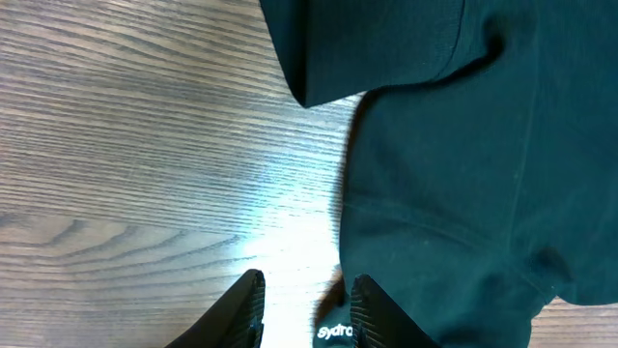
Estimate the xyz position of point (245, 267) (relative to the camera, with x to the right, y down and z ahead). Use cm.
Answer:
(-4.4, 6.2, 21.1)

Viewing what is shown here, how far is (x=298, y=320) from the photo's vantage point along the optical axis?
9.39 inches

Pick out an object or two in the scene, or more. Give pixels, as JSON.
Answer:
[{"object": "sleeve lettering", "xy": [332, 334]}]

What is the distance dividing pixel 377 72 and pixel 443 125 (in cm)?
5.1

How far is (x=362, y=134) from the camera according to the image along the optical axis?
0.17 meters

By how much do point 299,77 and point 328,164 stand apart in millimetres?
51

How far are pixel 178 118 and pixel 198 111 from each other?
0.01 metres

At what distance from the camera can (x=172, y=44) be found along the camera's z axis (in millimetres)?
147

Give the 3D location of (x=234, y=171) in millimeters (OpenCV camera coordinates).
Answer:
(-43, -2, 178)

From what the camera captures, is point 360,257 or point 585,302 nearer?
point 360,257

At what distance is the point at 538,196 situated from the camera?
0.657ft

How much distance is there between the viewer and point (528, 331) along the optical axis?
9.80 inches

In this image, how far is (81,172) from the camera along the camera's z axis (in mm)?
173

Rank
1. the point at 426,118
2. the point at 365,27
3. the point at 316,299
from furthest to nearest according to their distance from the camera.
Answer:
the point at 316,299 > the point at 426,118 > the point at 365,27

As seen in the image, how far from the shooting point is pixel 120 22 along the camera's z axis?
141 mm

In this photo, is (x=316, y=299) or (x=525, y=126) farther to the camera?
(x=316, y=299)

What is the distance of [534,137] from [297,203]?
145mm

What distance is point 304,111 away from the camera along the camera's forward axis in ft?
0.54
